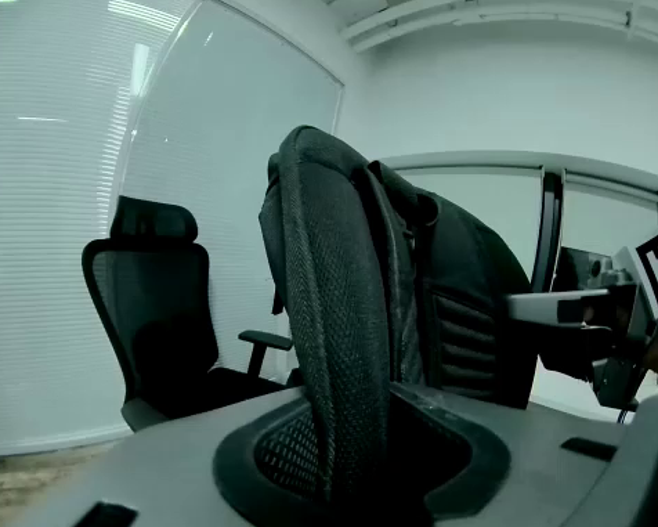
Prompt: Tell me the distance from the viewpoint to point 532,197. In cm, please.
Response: 95.1 cm.

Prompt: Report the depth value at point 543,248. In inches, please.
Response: 35.7 in.

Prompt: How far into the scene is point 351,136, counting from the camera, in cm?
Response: 165.1 cm.

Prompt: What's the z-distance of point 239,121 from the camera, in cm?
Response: 104.1 cm.

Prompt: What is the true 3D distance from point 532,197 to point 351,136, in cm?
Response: 144.7 cm.

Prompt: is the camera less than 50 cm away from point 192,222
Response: No.

